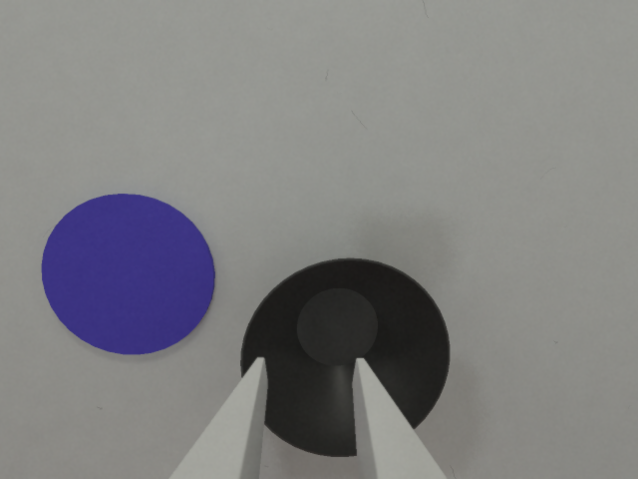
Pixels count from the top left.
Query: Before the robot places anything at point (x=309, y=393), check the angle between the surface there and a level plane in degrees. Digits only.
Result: 55
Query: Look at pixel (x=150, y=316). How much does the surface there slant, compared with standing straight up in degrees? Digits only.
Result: 90
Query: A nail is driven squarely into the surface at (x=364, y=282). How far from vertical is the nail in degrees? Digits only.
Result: 54
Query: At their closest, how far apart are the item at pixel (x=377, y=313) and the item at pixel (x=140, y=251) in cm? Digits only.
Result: 4.1
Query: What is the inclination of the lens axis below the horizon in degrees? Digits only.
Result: 82
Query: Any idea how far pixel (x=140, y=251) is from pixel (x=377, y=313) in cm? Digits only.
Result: 14.2
